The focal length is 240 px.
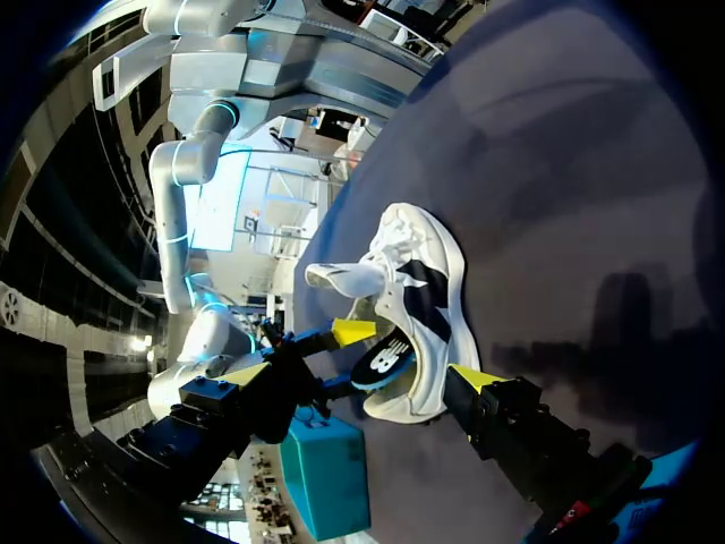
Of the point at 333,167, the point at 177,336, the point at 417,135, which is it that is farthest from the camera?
the point at 177,336

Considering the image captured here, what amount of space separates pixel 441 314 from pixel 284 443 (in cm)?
73.5

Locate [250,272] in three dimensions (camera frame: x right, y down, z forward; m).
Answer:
(-2.750, -0.126, 5.575)

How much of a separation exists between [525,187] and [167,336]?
28.982 feet

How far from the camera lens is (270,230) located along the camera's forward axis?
393.0 cm

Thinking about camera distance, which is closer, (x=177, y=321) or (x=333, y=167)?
(x=333, y=167)

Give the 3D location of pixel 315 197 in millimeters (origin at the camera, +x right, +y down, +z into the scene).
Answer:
(-673, -1191, 3399)

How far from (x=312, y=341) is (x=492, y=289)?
7.73 inches

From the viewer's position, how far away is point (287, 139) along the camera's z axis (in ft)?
9.17

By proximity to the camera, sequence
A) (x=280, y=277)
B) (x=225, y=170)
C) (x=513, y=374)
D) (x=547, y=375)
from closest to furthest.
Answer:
(x=547, y=375)
(x=513, y=374)
(x=225, y=170)
(x=280, y=277)

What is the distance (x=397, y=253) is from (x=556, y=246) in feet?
0.58

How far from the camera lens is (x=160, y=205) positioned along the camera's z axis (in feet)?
1.39

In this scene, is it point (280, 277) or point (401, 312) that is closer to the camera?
point (401, 312)

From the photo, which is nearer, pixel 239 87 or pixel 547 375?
pixel 547 375

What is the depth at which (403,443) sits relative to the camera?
0.32 meters

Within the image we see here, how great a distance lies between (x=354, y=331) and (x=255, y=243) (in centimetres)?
424.5

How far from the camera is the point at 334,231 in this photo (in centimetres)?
69.0

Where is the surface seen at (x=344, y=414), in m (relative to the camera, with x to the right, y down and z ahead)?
(-0.038, 0.333, 0.516)

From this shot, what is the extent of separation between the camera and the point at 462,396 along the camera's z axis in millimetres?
74

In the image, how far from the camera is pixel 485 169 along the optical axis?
9.50 inches

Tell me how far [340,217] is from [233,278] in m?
5.74

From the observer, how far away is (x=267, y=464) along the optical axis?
19.510 ft

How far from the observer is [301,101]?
25.58 inches
